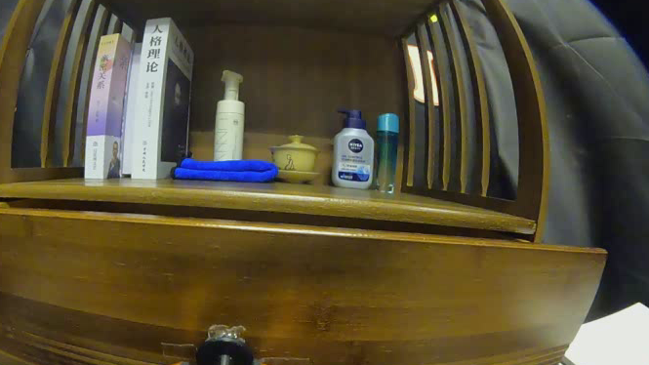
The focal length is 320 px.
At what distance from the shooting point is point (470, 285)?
0.167 metres

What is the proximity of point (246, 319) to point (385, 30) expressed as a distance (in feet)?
2.102

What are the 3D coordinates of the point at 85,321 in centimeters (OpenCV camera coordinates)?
(-12.6, 8.3, 12.1)

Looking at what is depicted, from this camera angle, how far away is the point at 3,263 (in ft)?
0.362

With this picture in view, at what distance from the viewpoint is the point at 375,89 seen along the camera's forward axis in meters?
0.599

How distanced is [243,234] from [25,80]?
996 mm

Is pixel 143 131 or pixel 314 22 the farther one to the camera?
pixel 314 22

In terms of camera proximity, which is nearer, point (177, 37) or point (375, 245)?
point (375, 245)

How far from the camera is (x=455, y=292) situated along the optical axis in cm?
16.5

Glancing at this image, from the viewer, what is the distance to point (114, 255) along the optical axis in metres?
0.125

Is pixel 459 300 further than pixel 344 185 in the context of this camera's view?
No

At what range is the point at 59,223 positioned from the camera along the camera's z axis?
0.118 m

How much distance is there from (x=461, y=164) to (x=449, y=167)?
4.5cm

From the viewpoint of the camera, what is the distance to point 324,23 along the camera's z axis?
571 millimetres

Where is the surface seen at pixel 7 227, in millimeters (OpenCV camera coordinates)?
(-173, 19, 111)

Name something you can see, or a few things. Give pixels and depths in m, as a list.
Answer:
- folded blue cloth [225, 170]: 0.397 m
- white pump bottle [229, 118]: 0.454 m
- small lidded ceramic cup [294, 158]: 0.473 m
- drawer [260, 298]: 0.142 m
- white-and-blue pump bottle [353, 152]: 0.486 m

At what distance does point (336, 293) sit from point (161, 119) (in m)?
0.333

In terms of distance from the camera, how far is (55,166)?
0.304 m
